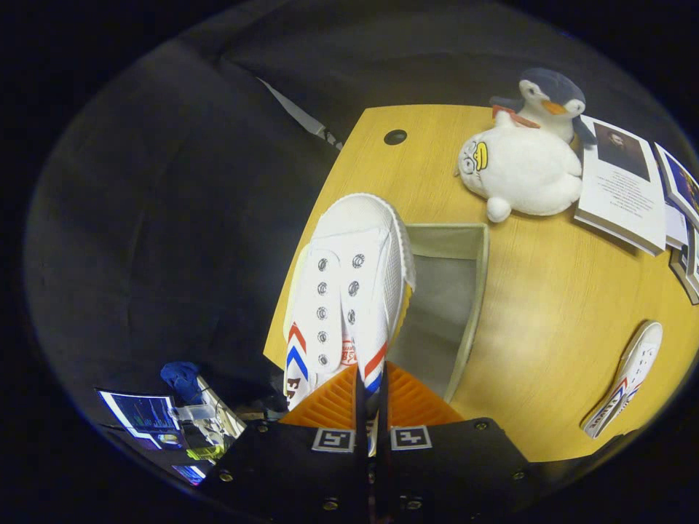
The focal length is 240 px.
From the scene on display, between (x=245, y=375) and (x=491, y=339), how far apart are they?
97.9 cm

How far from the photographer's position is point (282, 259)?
87.8 cm

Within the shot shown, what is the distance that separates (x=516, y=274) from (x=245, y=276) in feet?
2.552

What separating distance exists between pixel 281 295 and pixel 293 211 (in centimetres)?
41.8

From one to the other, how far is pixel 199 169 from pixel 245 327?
0.652m

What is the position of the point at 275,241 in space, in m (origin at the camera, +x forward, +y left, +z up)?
(0.839, 0.270, 0.084)

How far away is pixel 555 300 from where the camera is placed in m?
0.244

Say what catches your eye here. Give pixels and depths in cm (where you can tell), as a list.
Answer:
- open storage box [462, 291]: 31.6 cm
- penguin plush [550, 98]
- white canvas shoe [346, 291]
- white plush toy [525, 171]: 22.1 cm
- wooden bench [554, 306]: 24.3 cm

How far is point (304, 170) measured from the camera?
2.769 ft

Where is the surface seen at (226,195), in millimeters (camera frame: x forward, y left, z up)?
(665, 394, 245)

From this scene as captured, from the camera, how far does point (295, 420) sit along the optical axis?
77 millimetres

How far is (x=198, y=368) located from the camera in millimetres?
701

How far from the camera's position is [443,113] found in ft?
1.352

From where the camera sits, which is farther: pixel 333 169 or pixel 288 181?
pixel 288 181

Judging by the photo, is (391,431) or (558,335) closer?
(391,431)

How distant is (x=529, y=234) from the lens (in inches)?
11.21

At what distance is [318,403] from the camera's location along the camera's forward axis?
9.1cm
